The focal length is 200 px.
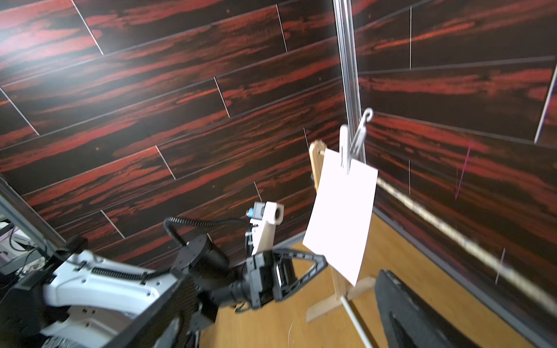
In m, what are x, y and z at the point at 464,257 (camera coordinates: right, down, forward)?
(0.474, 0.207, 0.506)

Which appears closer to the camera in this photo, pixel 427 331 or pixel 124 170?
pixel 427 331

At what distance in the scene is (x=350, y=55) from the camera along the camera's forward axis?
0.633 m

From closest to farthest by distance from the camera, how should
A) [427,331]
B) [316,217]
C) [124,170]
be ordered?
[427,331] → [316,217] → [124,170]

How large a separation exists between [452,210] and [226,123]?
2.172 ft

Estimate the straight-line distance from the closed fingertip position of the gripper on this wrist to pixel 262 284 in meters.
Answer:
0.216

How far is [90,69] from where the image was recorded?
48.9 centimetres

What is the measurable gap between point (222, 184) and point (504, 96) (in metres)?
0.704

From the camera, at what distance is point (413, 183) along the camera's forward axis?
57.8 centimetres

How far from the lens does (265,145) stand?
2.264 feet

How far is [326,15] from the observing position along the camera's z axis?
599 mm

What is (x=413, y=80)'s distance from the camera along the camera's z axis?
0.461 m

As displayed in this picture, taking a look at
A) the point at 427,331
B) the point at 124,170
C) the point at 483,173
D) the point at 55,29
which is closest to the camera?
the point at 427,331

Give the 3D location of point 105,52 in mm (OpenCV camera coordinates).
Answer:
(-441, -280, 486)

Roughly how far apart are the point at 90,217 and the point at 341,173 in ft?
2.541

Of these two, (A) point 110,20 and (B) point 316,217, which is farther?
(A) point 110,20

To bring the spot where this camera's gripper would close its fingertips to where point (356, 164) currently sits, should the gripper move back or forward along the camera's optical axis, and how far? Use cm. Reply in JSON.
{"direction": "forward", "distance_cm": 16.2}

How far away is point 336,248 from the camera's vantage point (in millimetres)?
282

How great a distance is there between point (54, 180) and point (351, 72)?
94.5 cm

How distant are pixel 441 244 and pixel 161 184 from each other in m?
0.874

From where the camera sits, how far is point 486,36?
311 mm

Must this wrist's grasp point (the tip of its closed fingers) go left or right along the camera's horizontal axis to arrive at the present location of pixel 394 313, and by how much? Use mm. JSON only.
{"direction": "right", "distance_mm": 43}

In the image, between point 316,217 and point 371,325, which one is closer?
point 316,217

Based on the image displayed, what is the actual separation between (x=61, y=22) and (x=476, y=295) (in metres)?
1.162

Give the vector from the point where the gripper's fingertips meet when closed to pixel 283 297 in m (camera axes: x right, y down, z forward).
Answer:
(0.002, 0.116, 0.184)

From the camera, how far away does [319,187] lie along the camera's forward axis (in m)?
0.315

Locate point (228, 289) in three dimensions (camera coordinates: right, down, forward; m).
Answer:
(-0.087, 0.176, 0.315)
